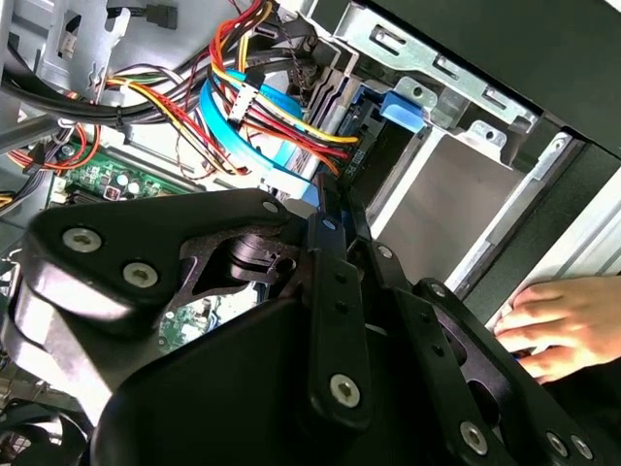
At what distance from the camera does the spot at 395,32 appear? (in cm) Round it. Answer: about 13 centimetres
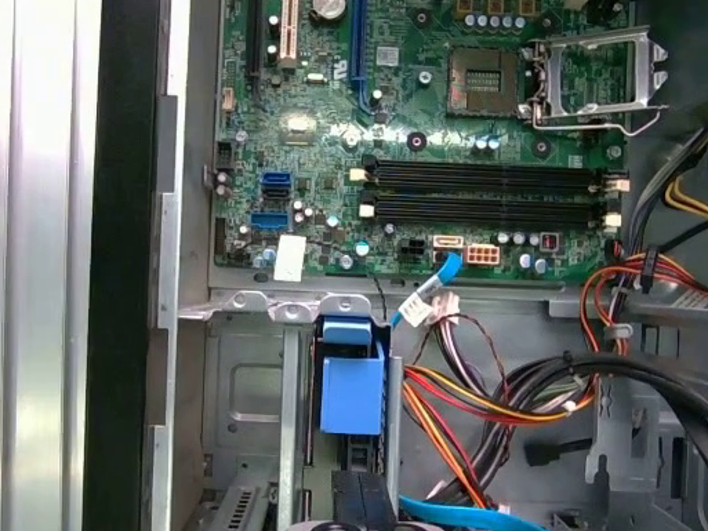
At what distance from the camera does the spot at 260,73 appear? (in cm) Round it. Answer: about 33 centimetres
